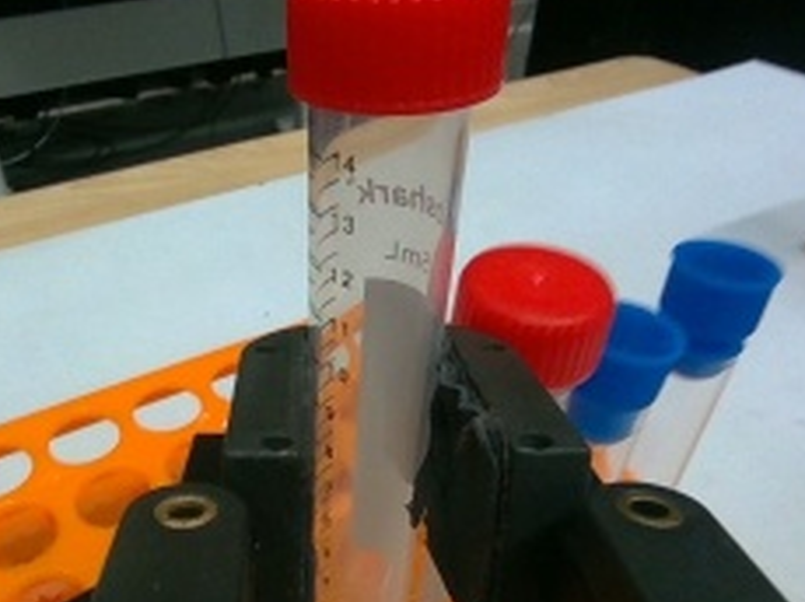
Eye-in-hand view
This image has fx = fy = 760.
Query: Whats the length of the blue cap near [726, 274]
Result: It's about 2.2 centimetres long.
